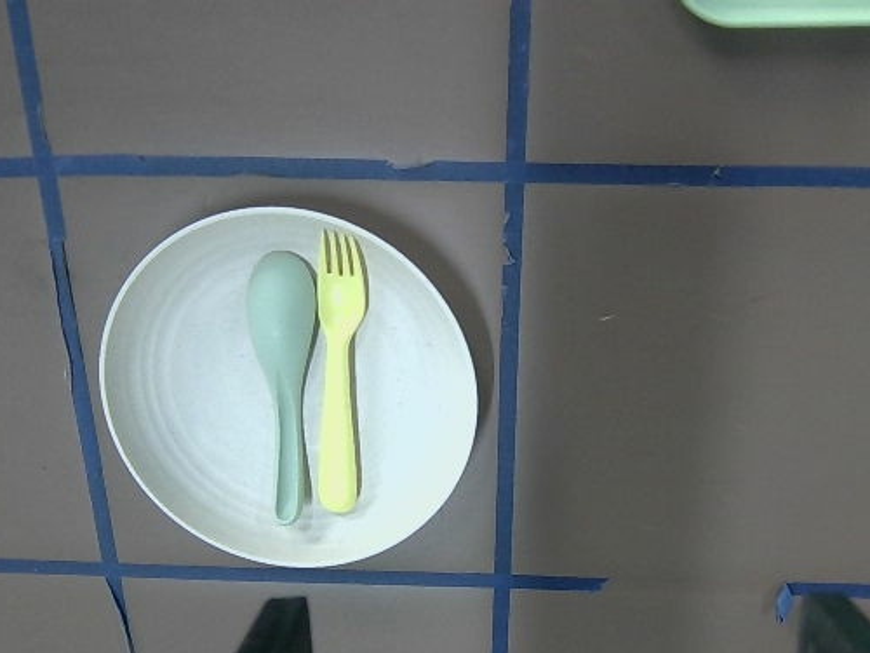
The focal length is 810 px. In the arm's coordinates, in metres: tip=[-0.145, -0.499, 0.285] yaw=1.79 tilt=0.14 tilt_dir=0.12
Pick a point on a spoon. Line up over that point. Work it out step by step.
Spoon: at (281, 286)
Where the gripper would land: (534, 306)
Error right in the picture: about -0.128 m
Error up in the picture: about 0.015 m
Picture right, in the arm's axes = (cos(yaw), sin(yaw)) = (cos(1.79), sin(1.79)) = (-0.217, 0.976)
Picture up, in the arm's axes = (-sin(yaw), cos(yaw)) = (-0.976, -0.217)
Move = error right * picture right + error up * picture up = -0.128 * (-0.217, 0.976) + 0.015 * (-0.976, -0.217) = (0.013, -0.128) m
Target = tip + move = (-0.145, -0.499) + (0.013, -0.128) = (-0.132, -0.627) m
Distance to move = sqrt(0.013^2 + (-0.128)^2) = 0.129 m
Already lined up (within 0.02 m)? 0.129 >= 0.02, so no
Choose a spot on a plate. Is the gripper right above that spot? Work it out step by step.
Plate: at (188, 408)
Where the gripper would land: (534, 306)
Error right in the picture: about -0.189 m
Error up in the picture: about -0.053 m
Picture right, in the arm's axes = (cos(yaw), sin(yaw)) = (cos(1.79), sin(1.79)) = (-0.217, 0.976)
Picture up, in the arm's axes = (-sin(yaw), cos(yaw)) = (-0.976, -0.217)
Move = error right * picture right + error up * picture up = -0.189 * (-0.217, 0.976) + (-0.053) * (-0.976, -0.217) = (0.093, -0.173) m
Target = tip + move = (-0.145, -0.499) + (0.093, -0.173) = (-0.052, -0.672) m
Distance to move = sqrt(0.093^2 + (-0.173)^2) = 0.196 m
Lined up (within 0.02 m)? 0.196 >= 0.02, so no
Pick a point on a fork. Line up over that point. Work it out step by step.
Fork: at (343, 291)
Where the gripper would land: (534, 306)
Error right in the picture: about -0.097 m
Error up in the picture: about 0.012 m
Picture right, in the arm's axes = (cos(yaw), sin(yaw)) = (cos(1.79), sin(1.79)) = (-0.217, 0.976)
Picture up, in the arm's axes = (-sin(yaw), cos(yaw)) = (-0.976, -0.217)
Move = error right * picture right + error up * picture up = -0.097 * (-0.217, 0.976) + 0.012 * (-0.976, -0.217) = (0.009, -0.097) m
Target = tip + move = (-0.145, -0.499) + (0.009, -0.097) = (-0.136, -0.596) m
Distance to move = sqrt(0.009^2 + (-0.097)^2) = 0.097 m
Already lined up (within 0.02 m)? 0.097 >= 0.02, so no
